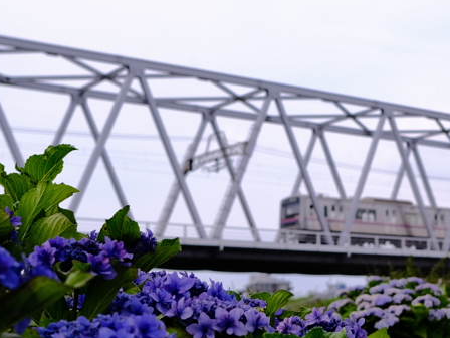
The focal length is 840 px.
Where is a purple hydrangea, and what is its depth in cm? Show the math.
Position in the image: (195, 306)
Edges: (122, 292), (269, 322)
Size in pixels = √((269 - 122)² + (322 - 292)²) = 150 px
True size ≈ 16.1 cm
Distance from the camera = focal length · true size / size in pixels = 840 · 16.1 / 150 = 90.2 cm
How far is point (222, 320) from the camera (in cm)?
89.1
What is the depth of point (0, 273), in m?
0.78
